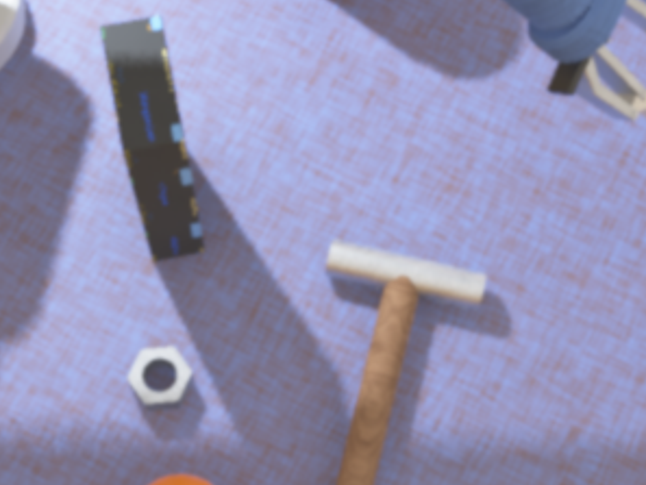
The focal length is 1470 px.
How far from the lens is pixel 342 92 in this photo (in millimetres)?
1104

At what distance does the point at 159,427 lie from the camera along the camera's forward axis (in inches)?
39.64

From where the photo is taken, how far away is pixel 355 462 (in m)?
0.973

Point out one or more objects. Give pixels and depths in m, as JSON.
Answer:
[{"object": "nut", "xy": [153, 362], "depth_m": 1.009}, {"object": "box", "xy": [153, 135], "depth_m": 0.885}, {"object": "hammer", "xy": [366, 440], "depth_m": 0.979}]

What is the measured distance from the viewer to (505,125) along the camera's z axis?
1.095 m

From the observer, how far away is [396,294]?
1.018m

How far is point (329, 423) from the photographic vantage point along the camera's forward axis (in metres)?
1.009

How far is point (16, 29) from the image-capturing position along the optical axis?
1098mm
